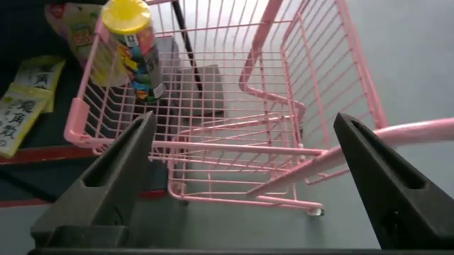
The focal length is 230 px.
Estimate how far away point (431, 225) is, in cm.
6.2
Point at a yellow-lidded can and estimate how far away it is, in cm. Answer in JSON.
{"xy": [125, 13], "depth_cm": 33.4}
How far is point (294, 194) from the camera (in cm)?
101.2
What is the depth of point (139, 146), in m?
0.100
